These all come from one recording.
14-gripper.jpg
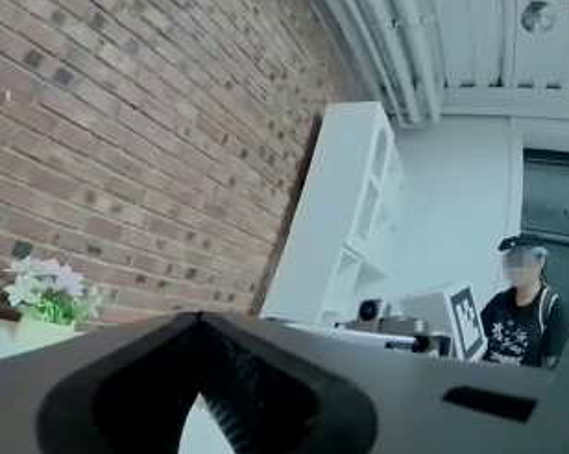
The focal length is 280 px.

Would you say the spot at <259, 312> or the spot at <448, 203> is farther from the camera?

The spot at <448, 203>

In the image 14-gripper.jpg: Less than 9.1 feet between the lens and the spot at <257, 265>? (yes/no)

Yes

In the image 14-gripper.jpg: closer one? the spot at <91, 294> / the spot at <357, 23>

The spot at <91, 294>

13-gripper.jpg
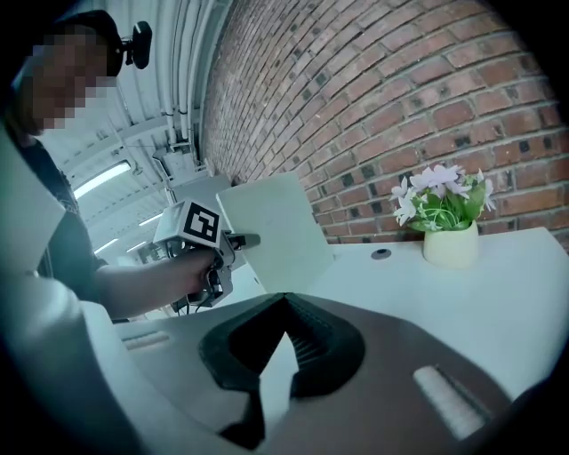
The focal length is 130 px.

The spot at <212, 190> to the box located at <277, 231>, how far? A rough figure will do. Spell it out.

Three feet

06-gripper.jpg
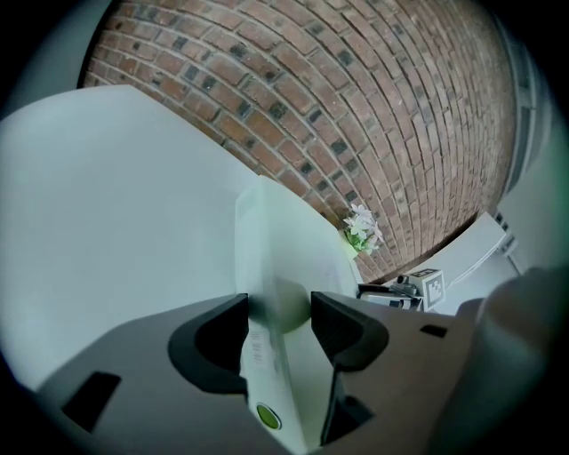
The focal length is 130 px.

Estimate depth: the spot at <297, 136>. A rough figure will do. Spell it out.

One foot

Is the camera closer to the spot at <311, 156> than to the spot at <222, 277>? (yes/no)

No

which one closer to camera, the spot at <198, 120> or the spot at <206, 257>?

The spot at <206, 257>

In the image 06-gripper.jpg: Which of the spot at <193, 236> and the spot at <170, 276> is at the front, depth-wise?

The spot at <170, 276>

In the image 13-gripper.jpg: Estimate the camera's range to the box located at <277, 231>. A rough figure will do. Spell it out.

One foot

